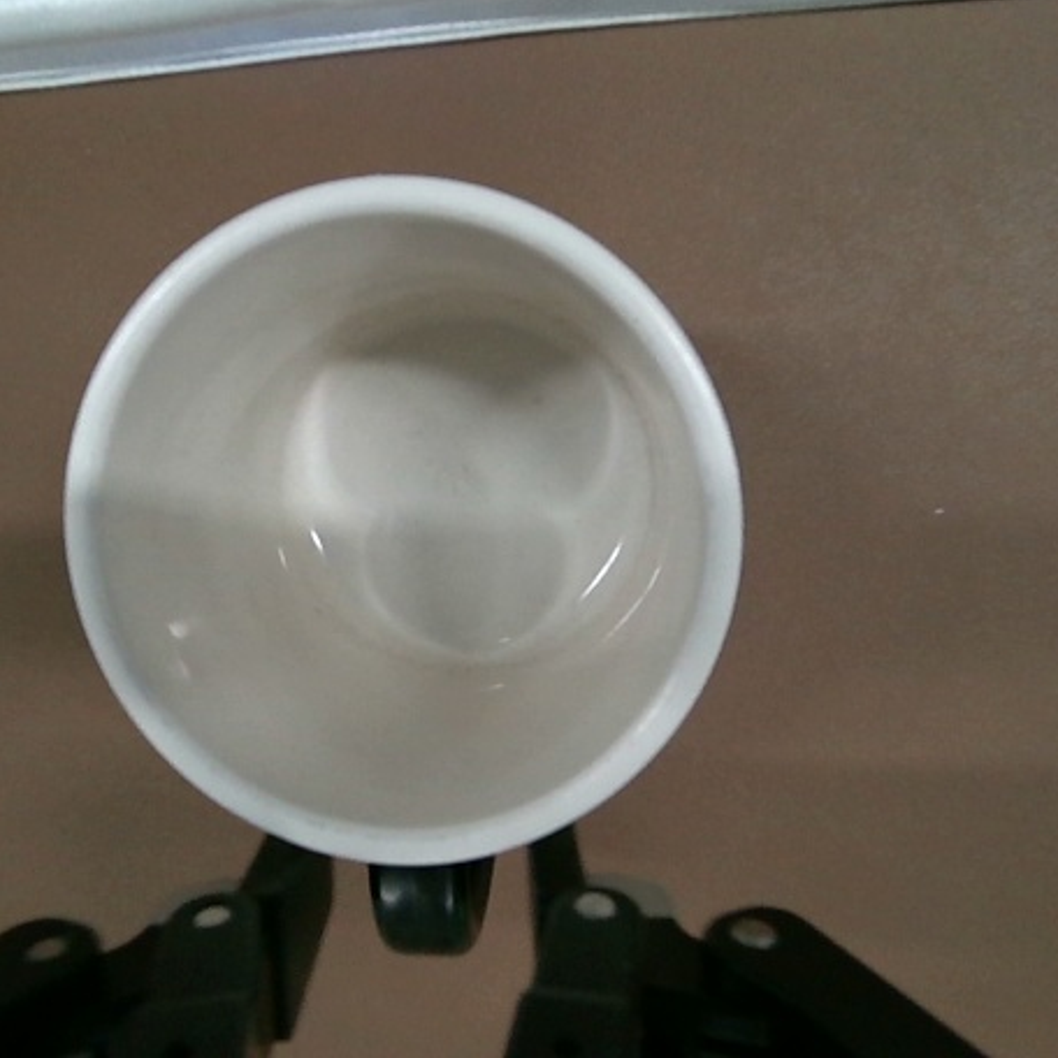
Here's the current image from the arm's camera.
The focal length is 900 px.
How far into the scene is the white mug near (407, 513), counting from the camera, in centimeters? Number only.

20.0

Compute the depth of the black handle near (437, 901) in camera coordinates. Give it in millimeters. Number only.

138

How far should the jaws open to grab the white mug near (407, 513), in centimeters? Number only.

9.1

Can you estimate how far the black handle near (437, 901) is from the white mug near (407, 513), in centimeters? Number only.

8.6

